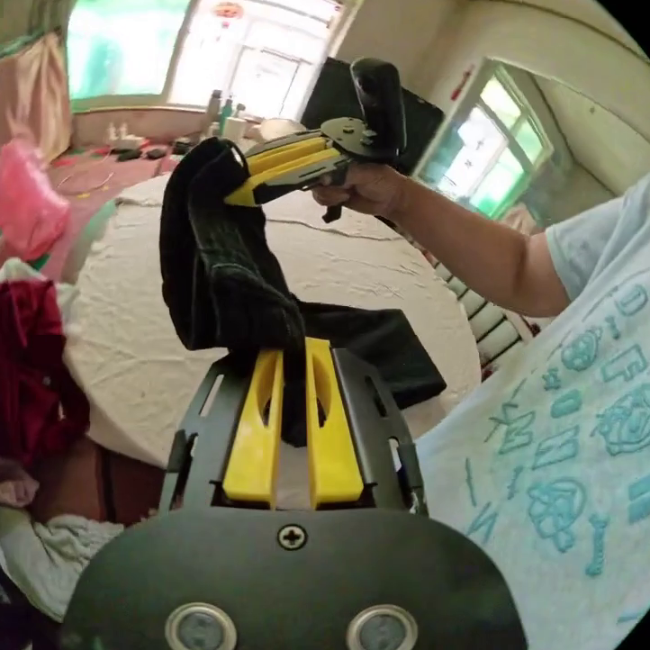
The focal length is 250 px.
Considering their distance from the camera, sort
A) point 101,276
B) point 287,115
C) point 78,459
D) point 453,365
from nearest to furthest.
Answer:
1. point 78,459
2. point 101,276
3. point 453,365
4. point 287,115

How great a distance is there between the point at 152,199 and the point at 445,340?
1.180m

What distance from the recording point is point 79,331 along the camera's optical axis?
35.0cm

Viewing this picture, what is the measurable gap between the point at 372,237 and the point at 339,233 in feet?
0.719

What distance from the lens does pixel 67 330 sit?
0.332 metres

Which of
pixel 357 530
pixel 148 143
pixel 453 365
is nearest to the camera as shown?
pixel 357 530

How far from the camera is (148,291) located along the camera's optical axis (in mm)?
487

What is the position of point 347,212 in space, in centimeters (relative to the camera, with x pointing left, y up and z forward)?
(-13.4, 60.7, 131.1)

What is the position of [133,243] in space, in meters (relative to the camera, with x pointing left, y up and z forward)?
(0.518, 0.237, 0.553)

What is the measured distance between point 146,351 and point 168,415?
0.139m

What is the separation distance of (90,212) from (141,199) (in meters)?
0.286

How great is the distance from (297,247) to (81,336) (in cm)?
69.8

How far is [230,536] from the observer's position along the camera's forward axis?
40 mm

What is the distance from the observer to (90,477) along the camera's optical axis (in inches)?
10.67

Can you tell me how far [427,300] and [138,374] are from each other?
3.383 feet

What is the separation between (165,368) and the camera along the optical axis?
40.2cm

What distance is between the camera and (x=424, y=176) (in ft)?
6.383

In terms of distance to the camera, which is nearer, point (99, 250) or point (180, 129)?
point (99, 250)

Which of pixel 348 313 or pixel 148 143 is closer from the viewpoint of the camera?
pixel 348 313

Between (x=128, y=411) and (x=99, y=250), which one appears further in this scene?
(x=99, y=250)

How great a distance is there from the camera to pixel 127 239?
0.551 m

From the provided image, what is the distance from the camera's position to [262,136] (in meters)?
1.475

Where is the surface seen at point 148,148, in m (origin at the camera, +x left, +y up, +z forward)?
(1.136, 1.222, 1.200)
